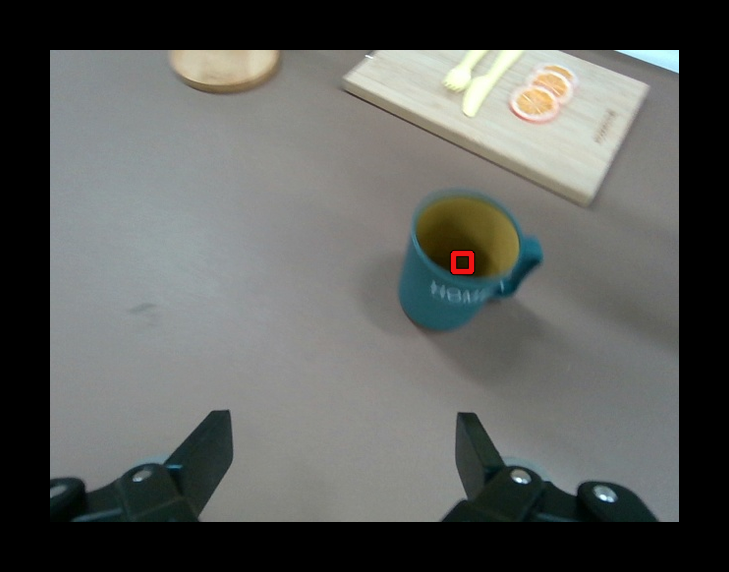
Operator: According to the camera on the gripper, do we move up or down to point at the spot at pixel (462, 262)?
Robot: up
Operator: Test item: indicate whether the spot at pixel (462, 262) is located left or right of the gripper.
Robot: right
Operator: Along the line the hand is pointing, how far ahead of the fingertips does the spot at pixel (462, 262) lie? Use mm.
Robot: approximately 189 millimetres
